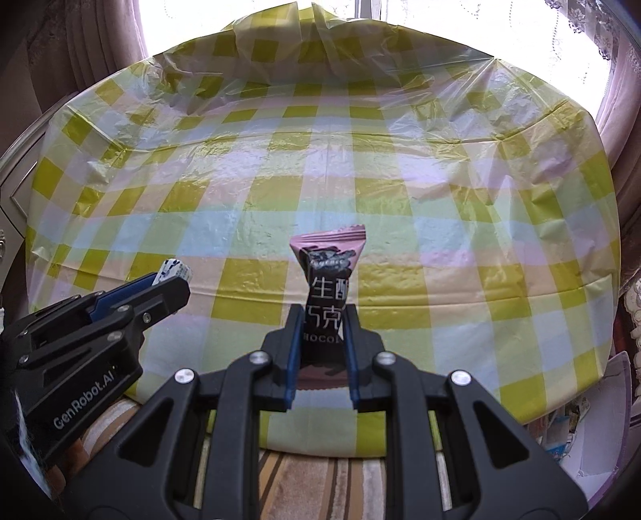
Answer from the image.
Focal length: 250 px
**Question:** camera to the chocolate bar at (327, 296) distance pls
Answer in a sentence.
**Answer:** Its depth is about 10.4cm.

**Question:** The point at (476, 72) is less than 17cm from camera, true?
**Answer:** No

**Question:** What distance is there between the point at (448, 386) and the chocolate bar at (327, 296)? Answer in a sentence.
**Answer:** My estimate is 6.2cm.

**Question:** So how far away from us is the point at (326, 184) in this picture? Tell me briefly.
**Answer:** Roughly 25.3cm from the viewpoint.

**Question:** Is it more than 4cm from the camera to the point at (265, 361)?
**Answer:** Yes

